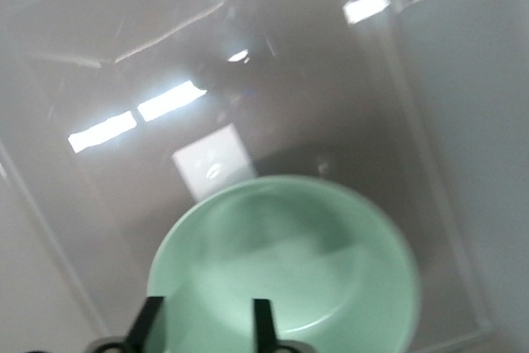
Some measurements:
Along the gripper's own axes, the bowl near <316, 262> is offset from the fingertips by 2.2 inches right, 0.5 inches up and 2.5 inches forward.
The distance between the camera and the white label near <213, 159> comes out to 8.6 inches.
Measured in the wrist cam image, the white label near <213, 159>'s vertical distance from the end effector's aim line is 2.7 inches up.
